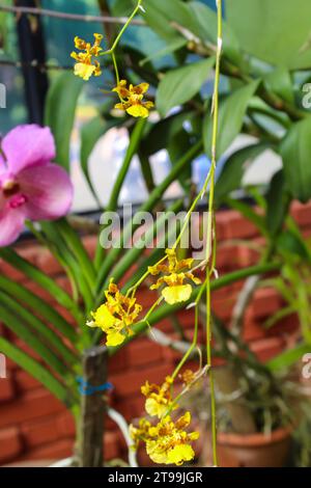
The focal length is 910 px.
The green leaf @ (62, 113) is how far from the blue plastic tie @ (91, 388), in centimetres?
26.8
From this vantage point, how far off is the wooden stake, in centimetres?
85.8
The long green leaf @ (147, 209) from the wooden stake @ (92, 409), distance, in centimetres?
19.5
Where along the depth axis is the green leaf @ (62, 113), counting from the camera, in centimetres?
89.7
